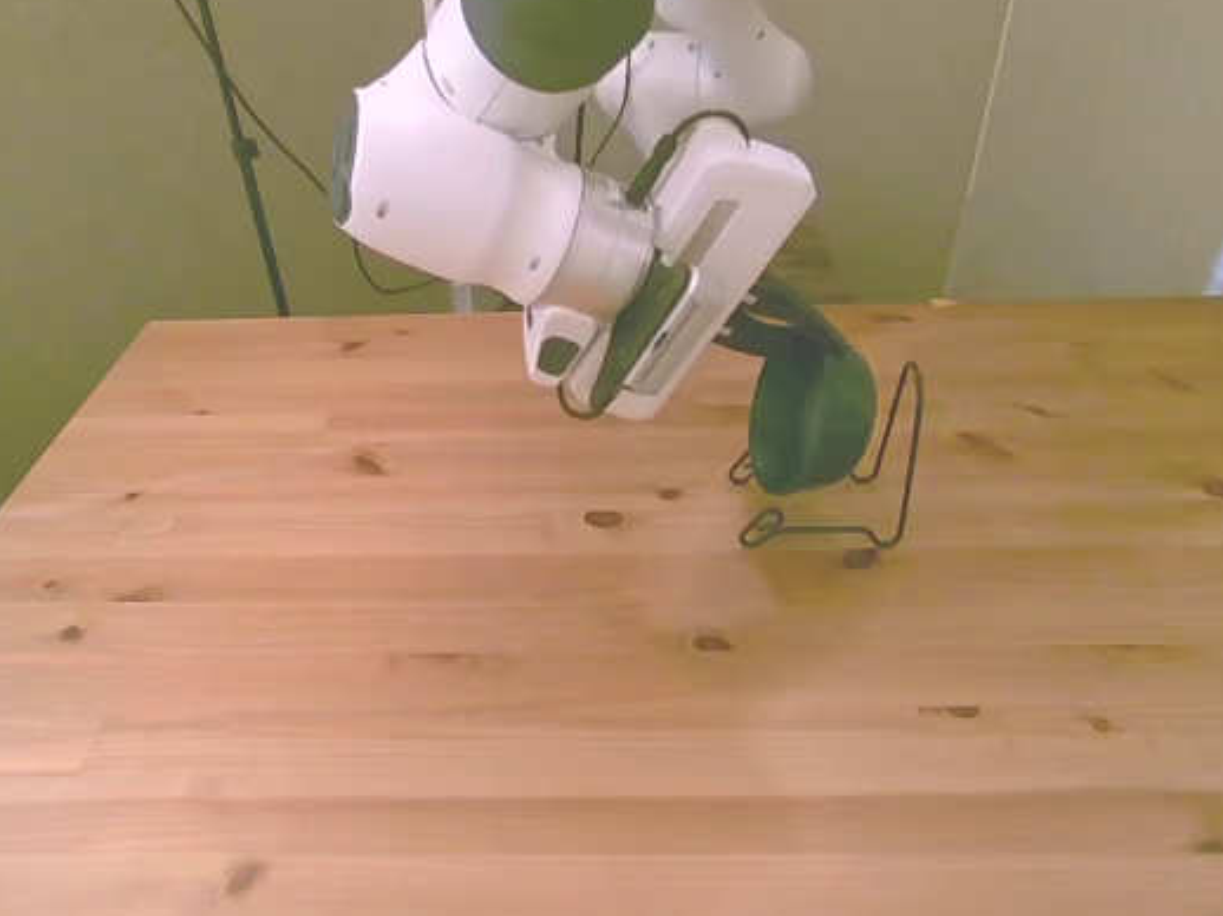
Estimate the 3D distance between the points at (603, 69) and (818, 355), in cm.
24.6
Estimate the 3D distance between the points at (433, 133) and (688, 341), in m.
0.206
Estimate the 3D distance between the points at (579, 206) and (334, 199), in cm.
13.2
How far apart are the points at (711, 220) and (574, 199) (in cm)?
8.2
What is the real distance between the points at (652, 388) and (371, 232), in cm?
21.5
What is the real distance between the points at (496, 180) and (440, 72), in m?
0.078
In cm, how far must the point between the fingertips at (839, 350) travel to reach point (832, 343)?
2.3
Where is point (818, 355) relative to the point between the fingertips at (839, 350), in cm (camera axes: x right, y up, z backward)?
-1.8, -0.4, 1.4
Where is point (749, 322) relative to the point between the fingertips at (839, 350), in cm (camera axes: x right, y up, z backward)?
-6.8, 1.7, 3.7
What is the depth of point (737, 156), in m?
0.506
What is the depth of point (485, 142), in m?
0.493
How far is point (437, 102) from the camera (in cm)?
51.4
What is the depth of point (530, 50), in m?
0.457
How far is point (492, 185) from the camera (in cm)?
48.6
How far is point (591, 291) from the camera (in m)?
0.520
